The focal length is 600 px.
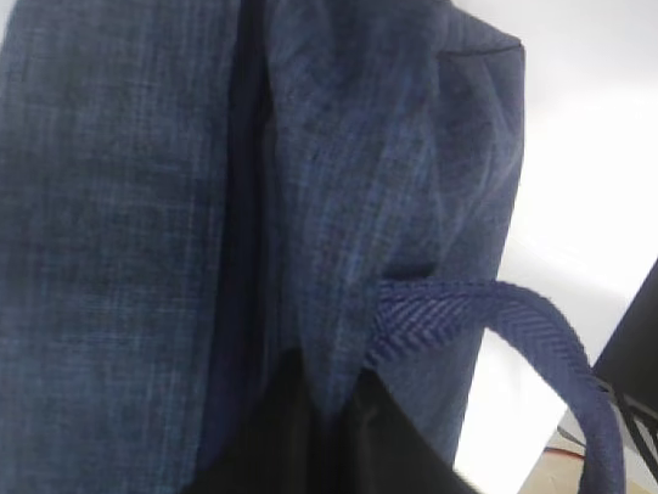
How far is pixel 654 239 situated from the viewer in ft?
1.01

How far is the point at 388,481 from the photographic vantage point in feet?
0.25

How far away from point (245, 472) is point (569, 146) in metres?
0.27

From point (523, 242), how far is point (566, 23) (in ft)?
0.35

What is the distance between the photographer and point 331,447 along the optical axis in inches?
3.89

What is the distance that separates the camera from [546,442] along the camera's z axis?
0.34 meters

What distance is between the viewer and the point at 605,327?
318 millimetres

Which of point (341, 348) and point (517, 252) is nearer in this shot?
point (341, 348)

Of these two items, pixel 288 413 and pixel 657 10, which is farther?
pixel 657 10

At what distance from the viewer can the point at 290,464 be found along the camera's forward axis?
0.08m

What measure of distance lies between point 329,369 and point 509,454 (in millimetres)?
269

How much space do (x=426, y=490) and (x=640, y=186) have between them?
0.905 feet

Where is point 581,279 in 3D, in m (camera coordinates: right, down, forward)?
(0.130, 0.016, 0.314)

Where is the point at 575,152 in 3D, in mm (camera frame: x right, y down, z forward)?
(122, -47, 301)

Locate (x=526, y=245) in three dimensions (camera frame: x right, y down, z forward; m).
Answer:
(0.101, -0.001, 0.312)

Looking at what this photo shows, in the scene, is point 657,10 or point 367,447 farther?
point 657,10

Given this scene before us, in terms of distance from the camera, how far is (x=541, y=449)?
335mm

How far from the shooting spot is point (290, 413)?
92mm

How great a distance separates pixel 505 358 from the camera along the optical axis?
325 mm

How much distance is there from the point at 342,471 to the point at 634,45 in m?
0.28

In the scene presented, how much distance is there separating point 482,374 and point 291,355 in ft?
0.78
